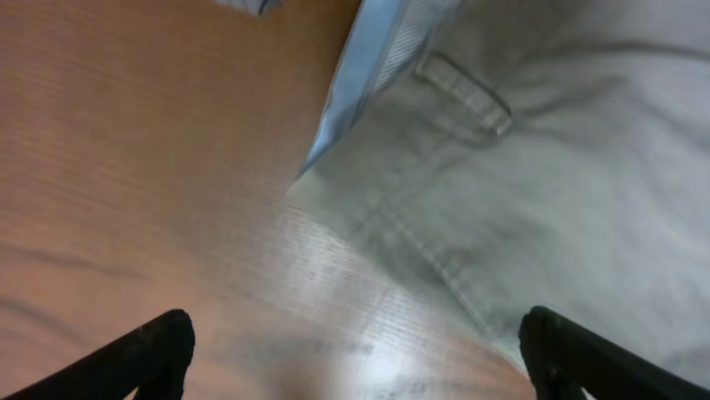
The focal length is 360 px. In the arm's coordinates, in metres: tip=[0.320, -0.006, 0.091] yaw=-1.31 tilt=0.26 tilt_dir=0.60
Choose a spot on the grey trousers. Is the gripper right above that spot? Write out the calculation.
Grey trousers: at (511, 182)
Where the gripper would land: (373, 222)
Offset right in the image ≈ 0.070 m
Offset up in the image ≈ 0.025 m
Image right, in the arm's axes = (cos(yaw), sin(yaw)) = (cos(-1.31), sin(-1.31)) = (0.258, -0.966)
Image up, in the arm's axes = (-sin(yaw), cos(yaw)) = (0.966, 0.258)
Move = offset right × image right + offset up × image up = 0.070 × (0.258, -0.966) + 0.025 × (0.966, 0.258) = (0.042, -0.061) m
Target = tip + move = (0.320, -0.006) + (0.042, -0.061) = (0.362, -0.067) m
Distance to move = √(0.042² + (-0.061)²) = 0.074 m
Lined up (within 0.02 m)? 0.074 ≥ 0.02, so no
